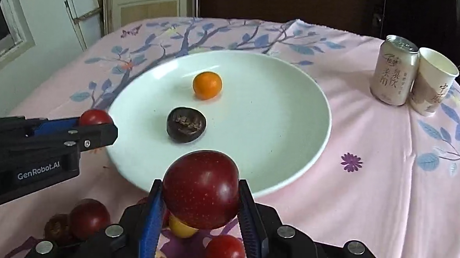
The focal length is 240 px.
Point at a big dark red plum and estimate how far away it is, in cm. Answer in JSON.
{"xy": [202, 189], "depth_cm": 10.1}
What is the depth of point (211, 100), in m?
0.315
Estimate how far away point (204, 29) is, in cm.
50.5
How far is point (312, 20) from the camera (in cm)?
90.3
